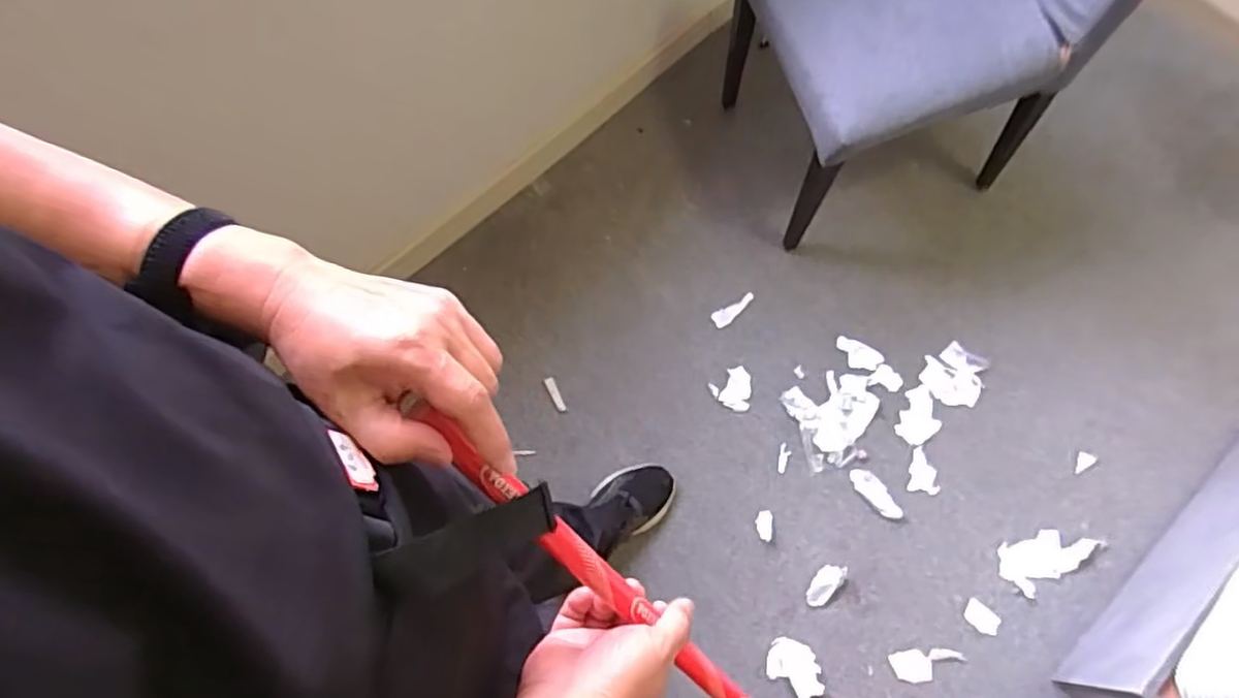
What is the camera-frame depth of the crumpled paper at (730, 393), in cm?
142.4
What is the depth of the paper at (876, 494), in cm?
135.0
